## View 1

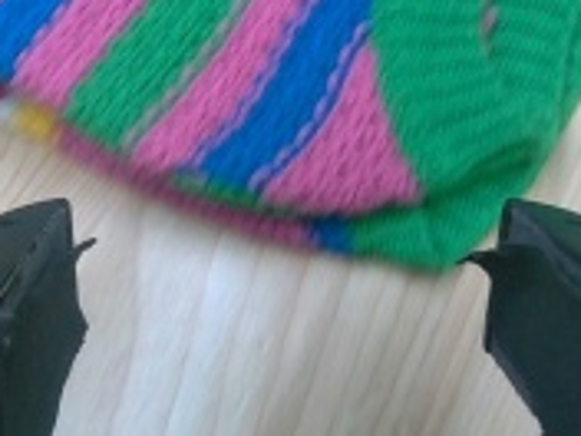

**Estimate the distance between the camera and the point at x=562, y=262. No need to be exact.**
9 centimetres

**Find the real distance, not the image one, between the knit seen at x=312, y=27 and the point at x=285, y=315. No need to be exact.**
6 centimetres

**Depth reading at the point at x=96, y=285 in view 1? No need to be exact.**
16 centimetres

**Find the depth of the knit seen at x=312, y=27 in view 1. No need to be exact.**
16 centimetres

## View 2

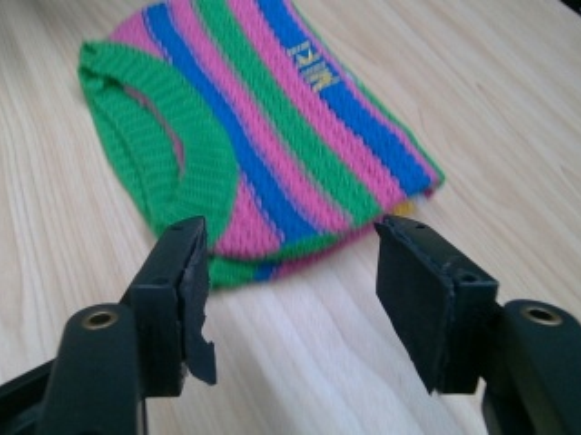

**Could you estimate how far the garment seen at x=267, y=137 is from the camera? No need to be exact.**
19 centimetres

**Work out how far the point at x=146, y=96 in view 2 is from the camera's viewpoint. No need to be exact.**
19 centimetres

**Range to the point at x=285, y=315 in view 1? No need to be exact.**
15 centimetres

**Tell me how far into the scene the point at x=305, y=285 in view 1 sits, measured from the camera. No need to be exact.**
15 centimetres

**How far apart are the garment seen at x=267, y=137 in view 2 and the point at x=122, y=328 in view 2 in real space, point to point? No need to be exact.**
14 centimetres

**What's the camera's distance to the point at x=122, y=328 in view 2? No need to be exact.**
6 centimetres

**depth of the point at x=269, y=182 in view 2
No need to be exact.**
18 centimetres

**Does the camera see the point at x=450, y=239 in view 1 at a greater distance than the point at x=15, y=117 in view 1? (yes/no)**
no

